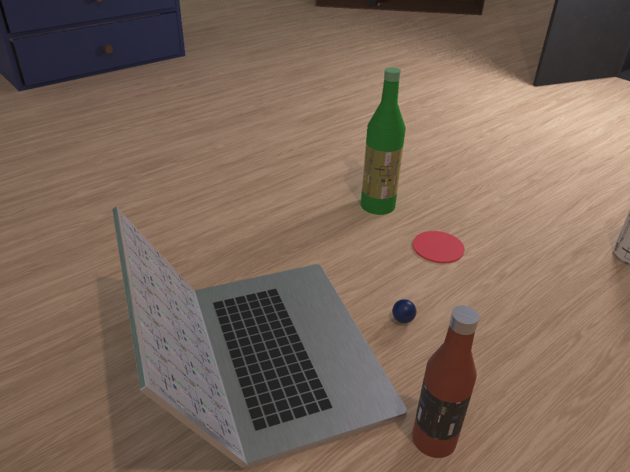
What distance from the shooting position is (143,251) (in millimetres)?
827

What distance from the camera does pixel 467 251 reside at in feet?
3.62

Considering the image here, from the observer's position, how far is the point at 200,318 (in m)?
0.90

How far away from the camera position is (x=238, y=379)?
82.0 cm

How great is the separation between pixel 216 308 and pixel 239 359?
12.1cm

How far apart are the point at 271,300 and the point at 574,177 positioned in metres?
0.84

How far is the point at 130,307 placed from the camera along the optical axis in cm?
66.3

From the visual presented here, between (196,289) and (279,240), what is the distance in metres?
0.20

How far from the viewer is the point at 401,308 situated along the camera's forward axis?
36.07 inches

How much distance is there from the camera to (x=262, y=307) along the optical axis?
3.097ft

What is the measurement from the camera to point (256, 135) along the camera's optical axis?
1489 mm

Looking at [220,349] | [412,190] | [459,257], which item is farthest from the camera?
[412,190]

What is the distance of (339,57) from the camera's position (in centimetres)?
200.9

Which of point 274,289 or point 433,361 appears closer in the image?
point 433,361

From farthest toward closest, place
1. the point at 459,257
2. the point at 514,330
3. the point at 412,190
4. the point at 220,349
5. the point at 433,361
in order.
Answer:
the point at 412,190 > the point at 459,257 > the point at 514,330 > the point at 220,349 > the point at 433,361

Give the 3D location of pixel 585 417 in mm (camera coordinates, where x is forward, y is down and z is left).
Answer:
(797, 257, -383)

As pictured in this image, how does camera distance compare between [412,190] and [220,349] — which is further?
[412,190]

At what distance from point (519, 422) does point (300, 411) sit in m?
0.31

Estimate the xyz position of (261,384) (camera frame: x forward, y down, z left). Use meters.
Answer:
(0.813, 0.214, 0.078)

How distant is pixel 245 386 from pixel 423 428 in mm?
257

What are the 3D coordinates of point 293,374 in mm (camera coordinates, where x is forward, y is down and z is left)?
(831, 204, 32)

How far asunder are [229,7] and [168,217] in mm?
1670

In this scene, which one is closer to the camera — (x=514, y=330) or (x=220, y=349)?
(x=220, y=349)
